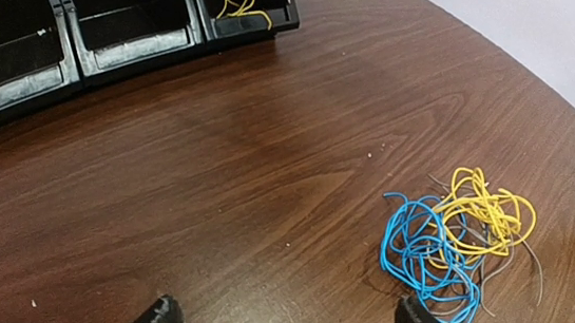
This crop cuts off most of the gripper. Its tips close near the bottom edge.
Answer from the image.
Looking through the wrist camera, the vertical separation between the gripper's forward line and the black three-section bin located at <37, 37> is 5.0 cm up.
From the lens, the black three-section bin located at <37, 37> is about 33.9 cm away.
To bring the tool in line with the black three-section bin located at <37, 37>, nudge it left.
